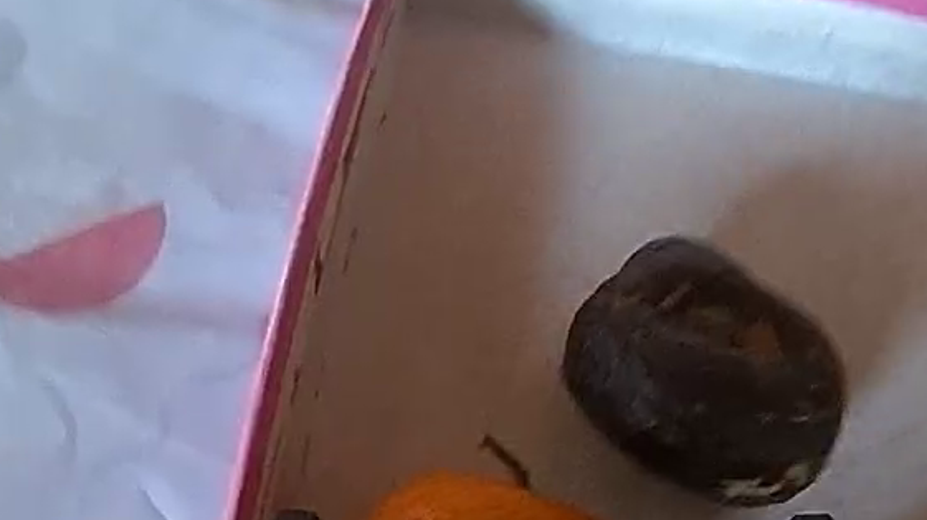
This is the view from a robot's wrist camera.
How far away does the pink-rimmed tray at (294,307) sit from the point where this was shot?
15.0 cm
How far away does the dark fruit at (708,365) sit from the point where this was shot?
14.9 cm
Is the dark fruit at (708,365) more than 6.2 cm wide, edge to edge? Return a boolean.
false
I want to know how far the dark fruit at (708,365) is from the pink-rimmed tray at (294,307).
6.2 cm
